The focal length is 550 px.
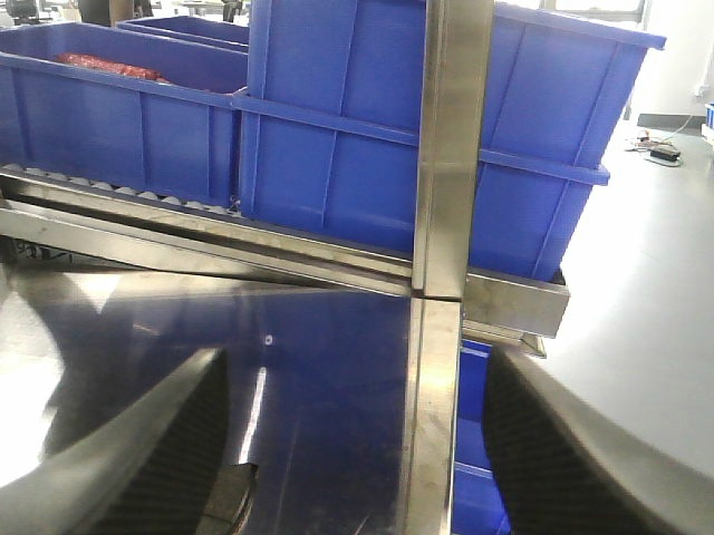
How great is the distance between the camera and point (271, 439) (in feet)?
1.53

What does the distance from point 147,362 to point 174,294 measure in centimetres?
13.9

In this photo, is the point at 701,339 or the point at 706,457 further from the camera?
the point at 701,339

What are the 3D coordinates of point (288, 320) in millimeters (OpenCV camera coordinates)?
(-79, 83, 637)

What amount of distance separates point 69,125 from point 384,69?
0.49 meters

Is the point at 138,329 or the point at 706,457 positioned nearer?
the point at 138,329

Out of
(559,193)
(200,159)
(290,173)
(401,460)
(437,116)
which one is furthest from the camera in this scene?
(200,159)

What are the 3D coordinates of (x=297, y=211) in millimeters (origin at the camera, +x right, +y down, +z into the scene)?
(-83, -54, 778)

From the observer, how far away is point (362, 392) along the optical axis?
20.55 inches

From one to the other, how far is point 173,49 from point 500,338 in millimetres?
823

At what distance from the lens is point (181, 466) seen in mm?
91

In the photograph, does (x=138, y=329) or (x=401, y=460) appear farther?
(x=138, y=329)

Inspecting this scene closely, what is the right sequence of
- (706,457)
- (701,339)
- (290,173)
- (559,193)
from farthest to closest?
(701,339) > (706,457) > (290,173) > (559,193)

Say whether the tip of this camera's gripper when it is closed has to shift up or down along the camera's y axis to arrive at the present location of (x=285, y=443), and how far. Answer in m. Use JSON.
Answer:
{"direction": "down", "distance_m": 0.133}

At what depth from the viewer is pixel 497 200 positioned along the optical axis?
28.58 inches

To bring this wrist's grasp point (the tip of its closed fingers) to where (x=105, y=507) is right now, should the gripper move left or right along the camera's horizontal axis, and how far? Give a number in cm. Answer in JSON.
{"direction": "left", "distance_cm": 2.9}

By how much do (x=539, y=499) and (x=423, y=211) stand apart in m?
0.56

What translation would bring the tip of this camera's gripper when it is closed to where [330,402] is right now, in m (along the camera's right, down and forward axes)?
(-0.024, 0.112, 0.390)

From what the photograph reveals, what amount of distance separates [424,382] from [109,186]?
1.967 ft

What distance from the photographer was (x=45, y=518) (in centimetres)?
6.0

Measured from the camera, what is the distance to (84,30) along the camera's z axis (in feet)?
3.49

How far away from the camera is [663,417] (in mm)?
1747

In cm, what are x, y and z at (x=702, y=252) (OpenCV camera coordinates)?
(165.3, 1.7, 266.3)

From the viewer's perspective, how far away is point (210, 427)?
10.6 cm

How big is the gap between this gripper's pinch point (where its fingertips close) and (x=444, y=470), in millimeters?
355

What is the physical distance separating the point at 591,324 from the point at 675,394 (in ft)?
1.18

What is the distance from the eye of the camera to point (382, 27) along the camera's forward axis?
2.128 feet
